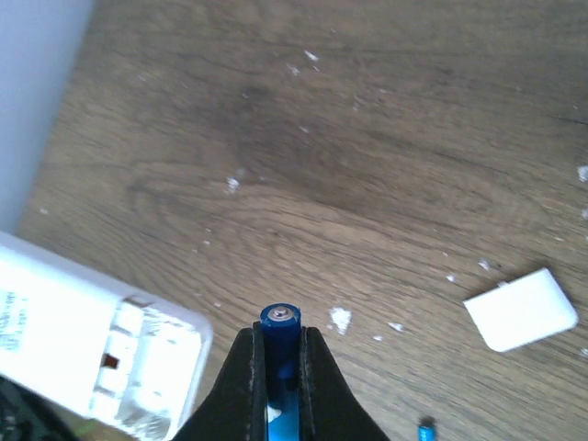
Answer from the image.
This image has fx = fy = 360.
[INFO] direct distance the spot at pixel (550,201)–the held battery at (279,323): 22 cm
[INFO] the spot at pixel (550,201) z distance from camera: 23 cm
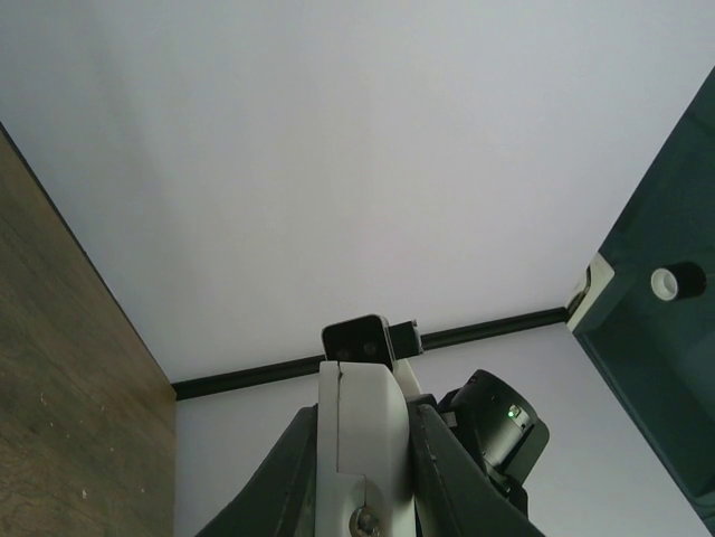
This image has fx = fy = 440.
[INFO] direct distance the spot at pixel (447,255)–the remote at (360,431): 78 cm
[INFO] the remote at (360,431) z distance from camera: 8 cm
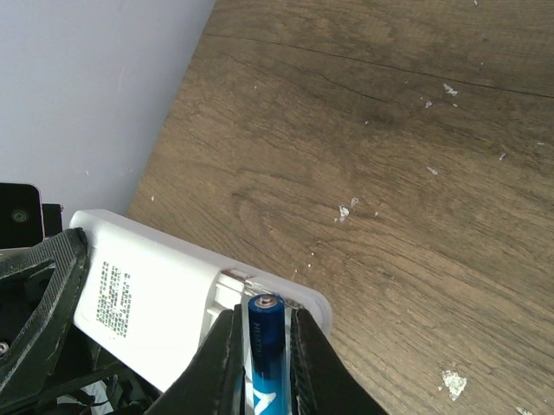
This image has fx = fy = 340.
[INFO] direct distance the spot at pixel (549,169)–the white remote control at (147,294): 27 cm
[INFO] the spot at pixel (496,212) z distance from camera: 25 cm
